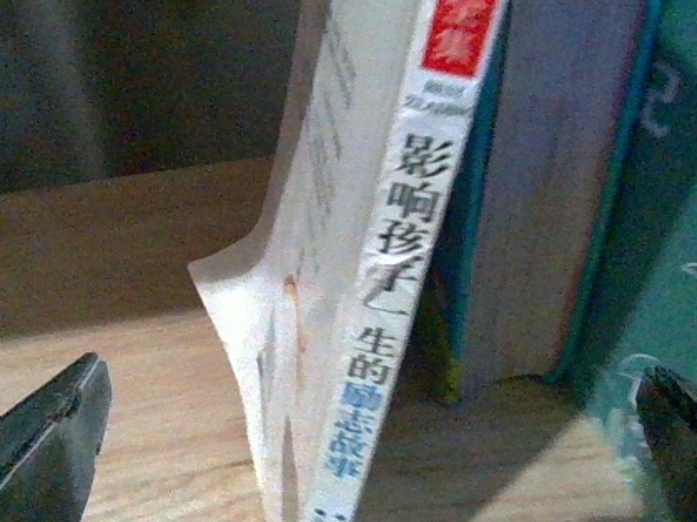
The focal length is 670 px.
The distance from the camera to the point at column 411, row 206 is 83 mm.
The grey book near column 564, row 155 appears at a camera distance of 174 mm.
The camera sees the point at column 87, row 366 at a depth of 93 mm.
